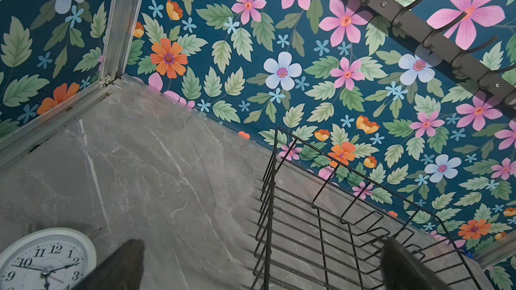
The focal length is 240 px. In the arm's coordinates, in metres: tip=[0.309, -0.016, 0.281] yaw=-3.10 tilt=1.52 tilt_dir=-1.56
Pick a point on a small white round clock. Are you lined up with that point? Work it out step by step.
Small white round clock: at (39, 274)
Going straight down, the gripper lands: below the picture
Gap right in the picture ~ -0.113 m
Gap up in the picture ~ 0.074 m
Picture right, in the arm's axes = (cos(yaw), sin(yaw)) = (cos(-3.10), sin(-3.10)) = (-0.999, -0.042)
Picture up, in the arm's axes = (-sin(yaw), cos(yaw)) = (0.042, -0.999)
Move = gap right * picture right + gap up * picture up = -0.113 * (-0.999, -0.042) + 0.074 * (0.042, -0.999) = (0.116, -0.069) m
Goal = tip + move = (0.309, -0.016) + (0.116, -0.069) = (0.425, -0.085) m
Length of the move = sqrt(0.116**2 + (-0.069)**2) = 0.135 m
Lined up (within 0.02 m)? 0.135 >= 0.02, so no
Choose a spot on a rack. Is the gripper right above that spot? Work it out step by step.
Rack: at (305, 234)
Going straight down, the gripper lands: below the picture
Gap right in the picture ~ 0.243 m
Gap up in the picture ~ 0.248 m
Picture right, in the arm's axes = (cos(yaw), sin(yaw)) = (cos(-3.10), sin(-3.10)) = (-0.999, -0.042)
Picture up, in the arm's axes = (-sin(yaw), cos(yaw)) = (0.042, -0.999)
Move = gap right * picture right + gap up * picture up = 0.243 * (-0.999, -0.042) + 0.248 * (0.042, -0.999) = (-0.232, -0.258) m
Goal = tip + move = (0.309, -0.016) + (-0.232, -0.258) = (0.077, -0.274) m
Length of the move = sqrt((-0.232)**2 + (-0.258)**2) = 0.347 m
Lined up (within 0.02 m)? 0.347 >= 0.02, so no
